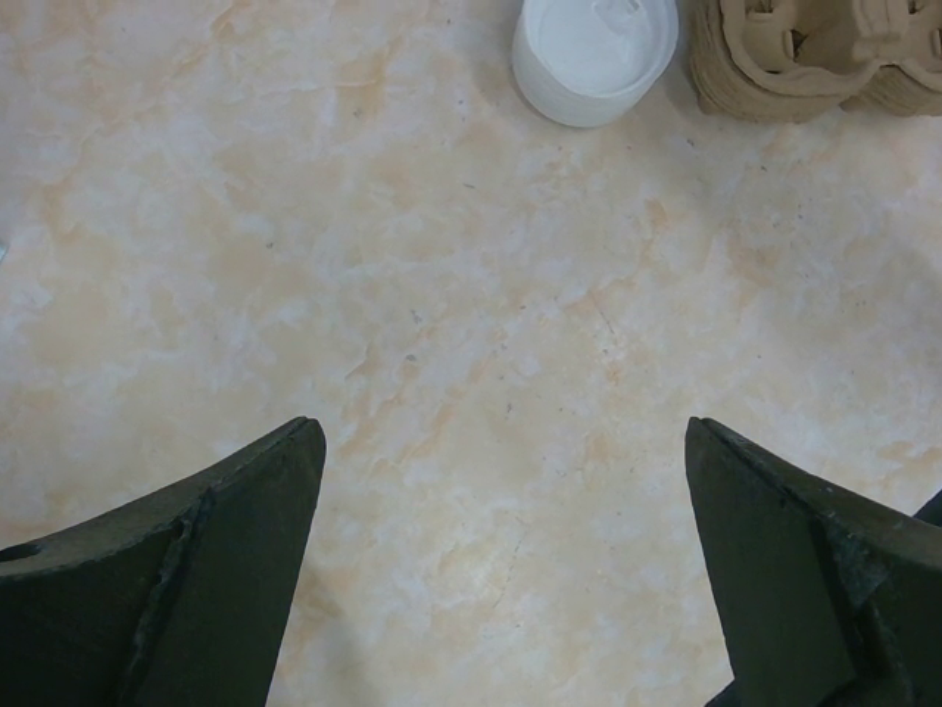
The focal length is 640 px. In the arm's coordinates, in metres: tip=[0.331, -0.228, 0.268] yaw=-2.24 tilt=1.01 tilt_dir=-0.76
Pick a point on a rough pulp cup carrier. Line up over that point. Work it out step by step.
Rough pulp cup carrier: pixel (869, 52)
Spot straight below the gripper: (444, 439)
Error right in the picture ≈ 0.249 m
Error up in the picture ≈ 0.232 m
Picture right, in the arm's axes = (cos(yaw), sin(yaw)) = (cos(-2.24), sin(-2.24)) = (-0.620, -0.784)
Picture up, in the arm's axes = (-sin(yaw), cos(yaw)) = (0.784, -0.620)
Move = error right × picture right + error up × picture up = 0.249 × (-0.620, -0.784) + 0.232 × (0.784, -0.620) = (0.028, -0.339) m
New position = tip + move = (0.331, -0.228) + (0.028, -0.339) = (0.359, -0.567) m
Length of the move = √(0.028² + (-0.339)²) = 0.340 m
Lined up to begin with (within 0.02 m)? 0.340 ≥ 0.02, so no
